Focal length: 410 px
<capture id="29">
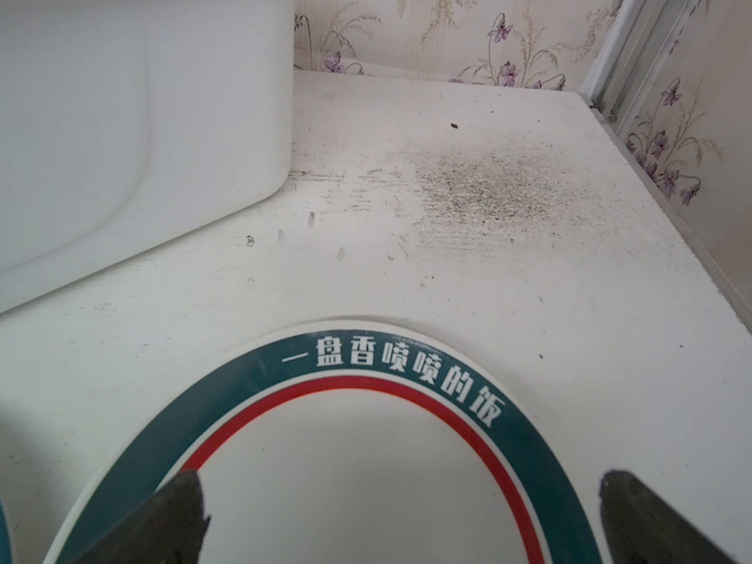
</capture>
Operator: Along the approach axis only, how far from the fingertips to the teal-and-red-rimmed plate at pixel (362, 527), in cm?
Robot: 3.6 cm
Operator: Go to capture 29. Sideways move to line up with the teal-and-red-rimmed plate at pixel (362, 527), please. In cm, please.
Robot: 1.3 cm to the left
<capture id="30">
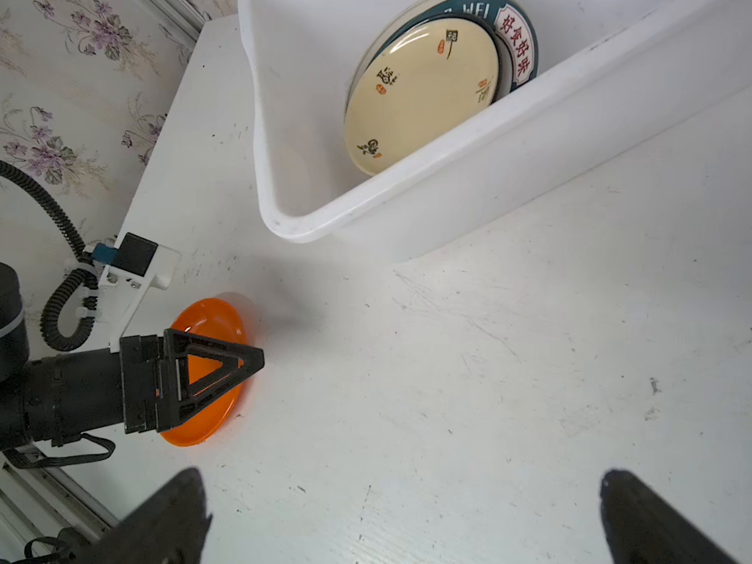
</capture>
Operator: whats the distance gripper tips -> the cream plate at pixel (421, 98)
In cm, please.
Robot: 34.7 cm
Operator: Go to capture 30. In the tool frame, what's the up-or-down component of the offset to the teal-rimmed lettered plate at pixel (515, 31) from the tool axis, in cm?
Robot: 9.2 cm up
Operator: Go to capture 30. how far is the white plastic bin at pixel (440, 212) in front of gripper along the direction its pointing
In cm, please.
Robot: 22.7 cm
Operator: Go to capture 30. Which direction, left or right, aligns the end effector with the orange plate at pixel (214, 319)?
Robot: Left
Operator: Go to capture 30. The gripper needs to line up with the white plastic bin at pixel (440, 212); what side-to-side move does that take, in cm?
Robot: 3.4 cm to the right
